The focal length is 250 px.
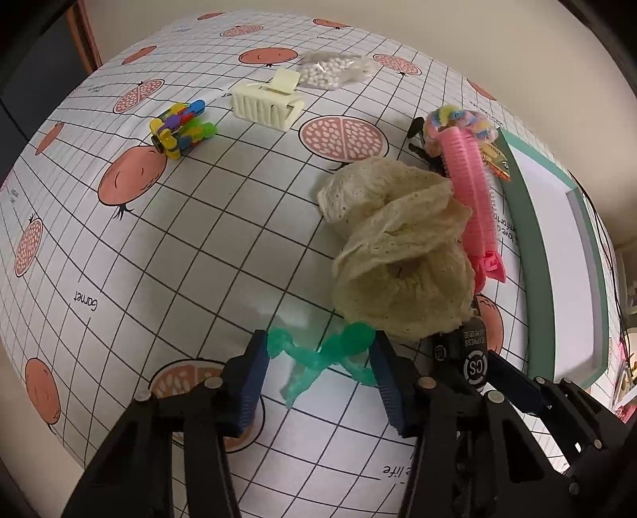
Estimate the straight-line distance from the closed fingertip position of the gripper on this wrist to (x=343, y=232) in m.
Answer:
0.061

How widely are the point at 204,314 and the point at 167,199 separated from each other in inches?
3.39

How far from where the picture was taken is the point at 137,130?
0.154 meters

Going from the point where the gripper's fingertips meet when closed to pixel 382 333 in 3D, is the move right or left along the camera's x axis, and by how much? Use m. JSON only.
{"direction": "right", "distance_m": 0.031}

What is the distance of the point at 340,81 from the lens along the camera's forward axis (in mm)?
177

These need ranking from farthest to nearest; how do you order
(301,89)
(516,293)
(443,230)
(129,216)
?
(301,89) → (516,293) → (129,216) → (443,230)

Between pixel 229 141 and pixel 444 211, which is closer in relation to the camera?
pixel 444 211

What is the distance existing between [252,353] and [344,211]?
0.088 meters

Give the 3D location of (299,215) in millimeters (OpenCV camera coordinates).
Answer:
(-11, -36, 149)

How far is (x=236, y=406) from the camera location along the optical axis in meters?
0.069

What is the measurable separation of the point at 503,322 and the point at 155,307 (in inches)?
9.64

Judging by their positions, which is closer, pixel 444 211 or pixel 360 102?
pixel 444 211

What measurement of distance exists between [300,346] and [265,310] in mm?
27

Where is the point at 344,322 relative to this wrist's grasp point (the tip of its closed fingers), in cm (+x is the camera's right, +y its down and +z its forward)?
(1.6, -0.7, 0.4)

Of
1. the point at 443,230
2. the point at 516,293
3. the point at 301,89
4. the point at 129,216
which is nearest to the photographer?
the point at 443,230

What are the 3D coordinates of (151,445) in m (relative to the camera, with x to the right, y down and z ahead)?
(-0.048, 0.050, 0.045)

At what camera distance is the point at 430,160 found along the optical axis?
6.94 inches

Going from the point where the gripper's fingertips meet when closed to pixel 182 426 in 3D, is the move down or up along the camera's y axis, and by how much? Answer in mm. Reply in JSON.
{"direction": "down", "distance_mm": 18}

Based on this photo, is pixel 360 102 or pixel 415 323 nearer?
pixel 415 323

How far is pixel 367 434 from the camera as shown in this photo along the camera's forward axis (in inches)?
4.67

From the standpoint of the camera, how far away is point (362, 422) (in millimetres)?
121

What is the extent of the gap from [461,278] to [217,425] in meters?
0.125

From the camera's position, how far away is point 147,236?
13.2 centimetres

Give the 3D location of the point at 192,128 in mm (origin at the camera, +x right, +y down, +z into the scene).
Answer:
(-89, -104, 135)

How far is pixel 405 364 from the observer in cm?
8.7

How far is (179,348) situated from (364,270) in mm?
110

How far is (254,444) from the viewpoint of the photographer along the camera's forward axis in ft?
0.360
